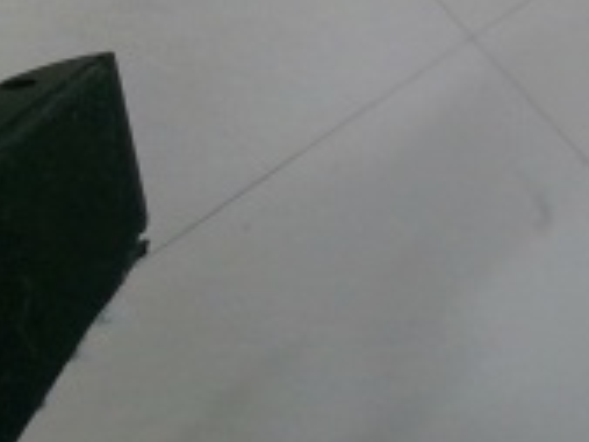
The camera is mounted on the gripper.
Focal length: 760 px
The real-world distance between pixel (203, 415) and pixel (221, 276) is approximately 2.9 cm.
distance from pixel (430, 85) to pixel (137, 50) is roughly 7.2 cm
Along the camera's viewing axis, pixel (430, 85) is 19.2 cm out.
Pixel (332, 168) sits 18.4 cm from the camera.
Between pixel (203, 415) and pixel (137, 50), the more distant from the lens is pixel (137, 50).
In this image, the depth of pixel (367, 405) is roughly 16.6 cm.
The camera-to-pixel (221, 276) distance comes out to 17.6 cm.
